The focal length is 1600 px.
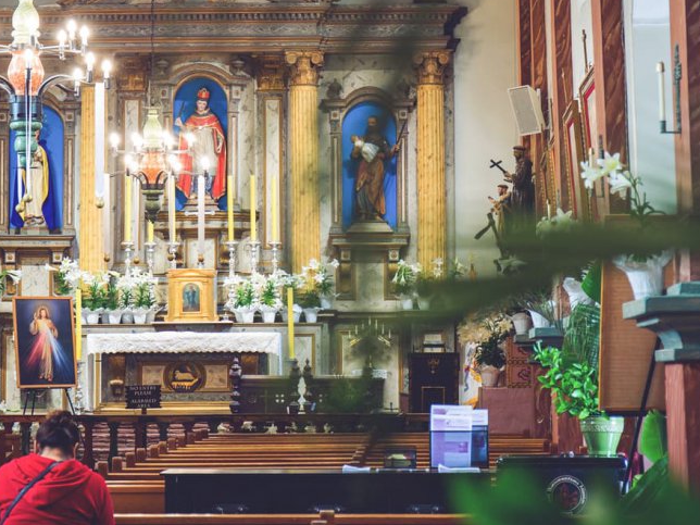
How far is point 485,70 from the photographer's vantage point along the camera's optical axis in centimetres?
2147

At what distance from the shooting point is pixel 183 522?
602 centimetres

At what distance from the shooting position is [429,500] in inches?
290

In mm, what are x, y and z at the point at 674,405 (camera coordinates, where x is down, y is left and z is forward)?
(555, -1260, 6373)

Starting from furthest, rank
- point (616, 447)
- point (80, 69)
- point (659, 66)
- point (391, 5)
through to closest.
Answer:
1. point (80, 69)
2. point (616, 447)
3. point (659, 66)
4. point (391, 5)

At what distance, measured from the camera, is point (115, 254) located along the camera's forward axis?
2124 centimetres

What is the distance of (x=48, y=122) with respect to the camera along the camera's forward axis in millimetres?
21453

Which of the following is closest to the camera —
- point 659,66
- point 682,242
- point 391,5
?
point 682,242

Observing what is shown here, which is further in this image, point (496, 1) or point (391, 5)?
point (496, 1)

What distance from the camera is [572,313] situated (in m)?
8.67

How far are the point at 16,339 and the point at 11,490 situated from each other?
1300cm

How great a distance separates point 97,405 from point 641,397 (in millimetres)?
13780

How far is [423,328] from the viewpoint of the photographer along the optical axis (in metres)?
0.59

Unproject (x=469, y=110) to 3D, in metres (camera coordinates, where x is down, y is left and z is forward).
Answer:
(-2.04, -1.59, 21.50)

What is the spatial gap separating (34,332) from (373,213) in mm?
4349

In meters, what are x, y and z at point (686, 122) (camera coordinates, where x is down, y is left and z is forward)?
(-0.55, -1.32, 6.35)

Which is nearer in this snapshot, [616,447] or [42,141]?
[616,447]

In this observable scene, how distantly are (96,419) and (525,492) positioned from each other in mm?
16020

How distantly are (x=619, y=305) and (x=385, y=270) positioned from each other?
638cm

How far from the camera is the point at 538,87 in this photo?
15573mm

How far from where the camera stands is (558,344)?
1080 cm

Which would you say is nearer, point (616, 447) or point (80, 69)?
point (616, 447)

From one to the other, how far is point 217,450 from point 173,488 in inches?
108
